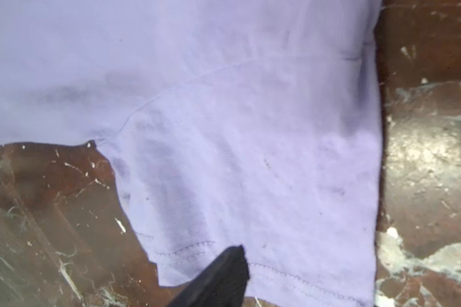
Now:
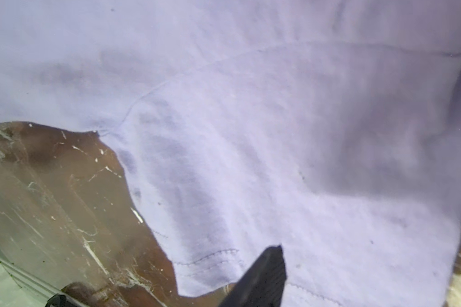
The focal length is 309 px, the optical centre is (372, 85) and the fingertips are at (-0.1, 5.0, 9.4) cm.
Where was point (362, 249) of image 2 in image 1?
[314, 221]
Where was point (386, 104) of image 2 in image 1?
[321, 99]
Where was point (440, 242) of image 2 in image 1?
[366, 202]
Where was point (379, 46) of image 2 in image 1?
[313, 57]
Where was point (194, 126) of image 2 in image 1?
[181, 130]
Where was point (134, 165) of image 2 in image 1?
[126, 169]
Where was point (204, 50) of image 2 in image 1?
[193, 67]
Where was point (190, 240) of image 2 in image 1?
[172, 231]
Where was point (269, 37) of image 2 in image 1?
[241, 55]
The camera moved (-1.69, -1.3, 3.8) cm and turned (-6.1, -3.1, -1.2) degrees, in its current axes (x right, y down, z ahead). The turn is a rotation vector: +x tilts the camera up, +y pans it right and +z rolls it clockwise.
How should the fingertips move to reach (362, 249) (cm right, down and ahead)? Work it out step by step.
In image 1: (314, 221)
Lens distortion: small
Corrected for the turn = (314, 221) rotated by (6.1, 3.1, 1.2) degrees = (331, 181)
Shift in y = 181 - 249 = -68 px
Pixels from centre = 181 - 85 = 96 px
Depth = (focal length * move down - pixels from centre * move ahead) / shift = (309 * (-1.3) - 96 * 3.8) / (-68) = (-401.7 - 364.8) / (-68) = -766.5 / (-68) = 11.3 cm
Right of the camera: about -0.4 cm
Down from the camera: about 5.6 cm
From the fingertips = (right, down, depth) - fingertips = (-0.4, 5.6, 11.3) - (-0.1, 5.0, 9.4) = (-0.3, 0.6, 1.9) cm
If I closed now, would that point be between the fingertips? maybe
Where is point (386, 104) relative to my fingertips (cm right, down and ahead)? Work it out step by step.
In image 1: (321, 99)
Lens distortion: small
Corrected for the turn = (321, 99) rotated by (6.1, 3.1, 1.2) degrees = (338, 65)
Shift in x = 338 - 386 = -48 px
Pixels from centre = 338 - 372 = -34 px
Depth = (focal length * move right - pixels from centre * move ahead) / shift = (309 * (-1.69) - (-34) * 3.8) / (-48) = (-522.21 - (-129.2)) / (-48) = -393.01 / (-48) = 8.2 cm
Right of the camera = (x - centre x) * depth / focal length = (386 - 372) * 8.2 / 309 = 0.4 cm
Down from the camera = (y - centre y) * depth / focal length = (104 - 85) * 8.2 / 309 = 0.5 cm
From the fingertips = (right, down, depth) - fingertips = (0.4, 0.5, 8.2) - (-0.1, 5.0, 9.4) = (0.5, -4.5, -1.2) cm
If I closed now, would that point be between the fingertips? no
